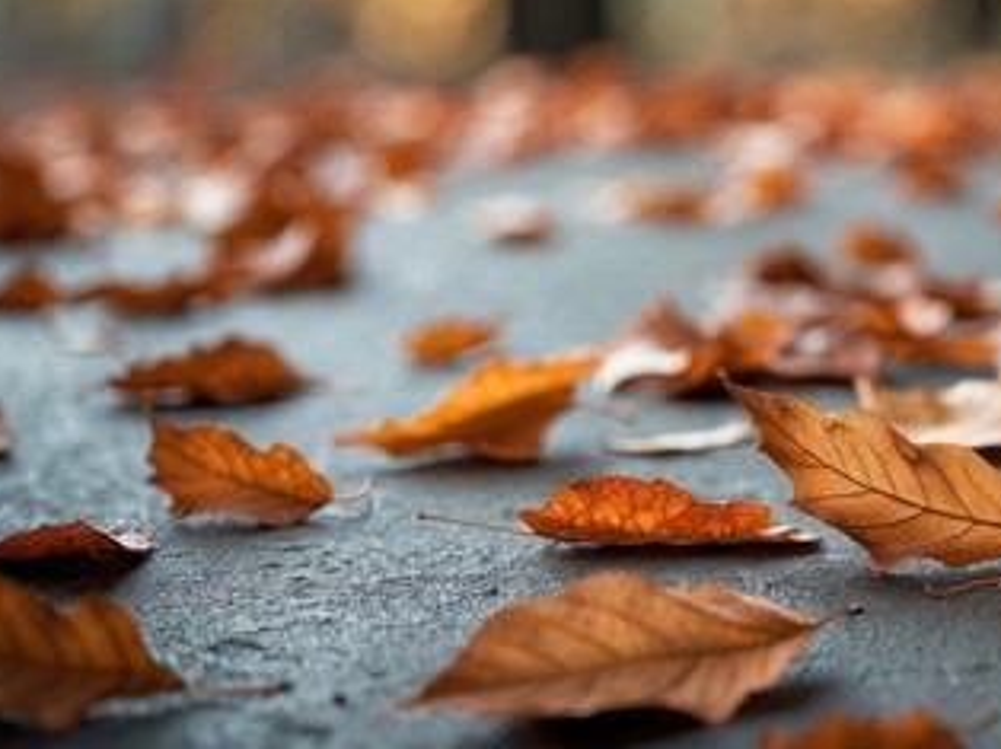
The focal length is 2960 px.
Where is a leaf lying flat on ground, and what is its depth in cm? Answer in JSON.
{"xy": [623, 651], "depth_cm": 51.8}
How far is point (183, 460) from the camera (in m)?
0.65
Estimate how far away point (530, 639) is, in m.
0.51
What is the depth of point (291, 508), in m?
0.67
